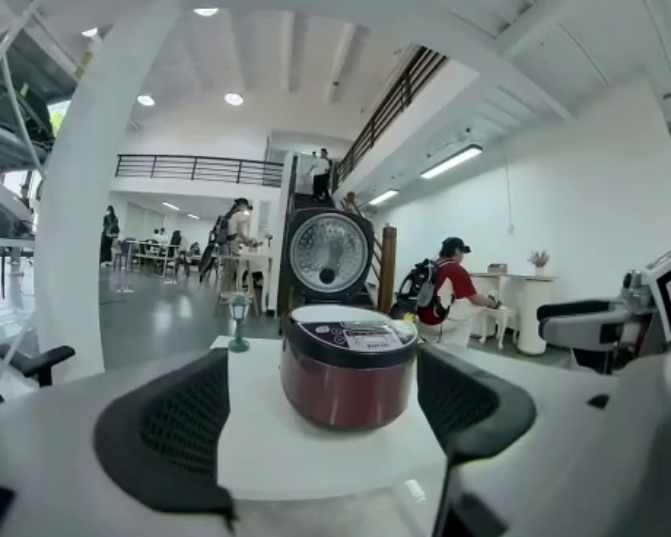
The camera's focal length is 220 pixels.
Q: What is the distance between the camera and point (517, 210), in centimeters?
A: ~215.5 centimeters
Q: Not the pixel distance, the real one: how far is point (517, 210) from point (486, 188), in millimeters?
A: ~611 millimeters
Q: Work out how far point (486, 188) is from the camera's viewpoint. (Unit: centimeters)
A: ~259.3 centimeters
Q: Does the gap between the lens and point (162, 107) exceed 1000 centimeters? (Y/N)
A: N
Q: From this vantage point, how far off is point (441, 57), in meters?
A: ~1.668 meters
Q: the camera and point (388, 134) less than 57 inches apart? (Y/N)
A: N
